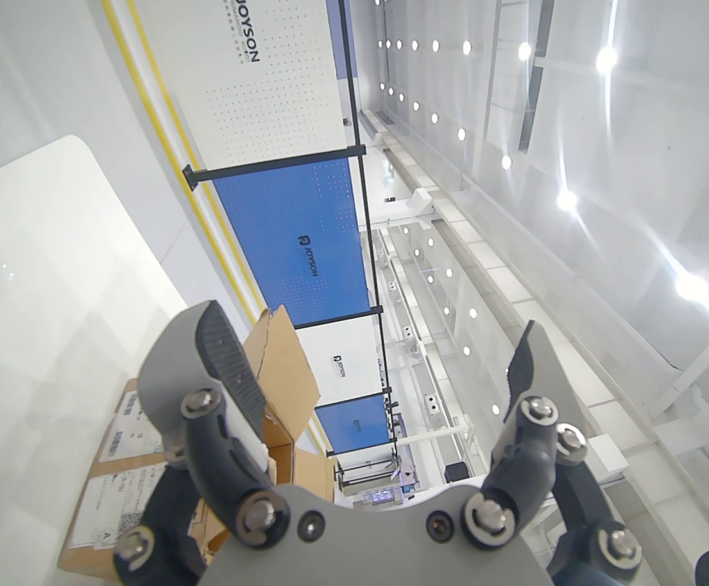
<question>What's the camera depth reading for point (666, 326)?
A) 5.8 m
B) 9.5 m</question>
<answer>A) 5.8 m</answer>
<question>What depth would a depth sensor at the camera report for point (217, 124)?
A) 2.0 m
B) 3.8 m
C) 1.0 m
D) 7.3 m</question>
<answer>A) 2.0 m</answer>
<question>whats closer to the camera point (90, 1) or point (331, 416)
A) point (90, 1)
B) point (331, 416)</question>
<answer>A) point (90, 1)</answer>
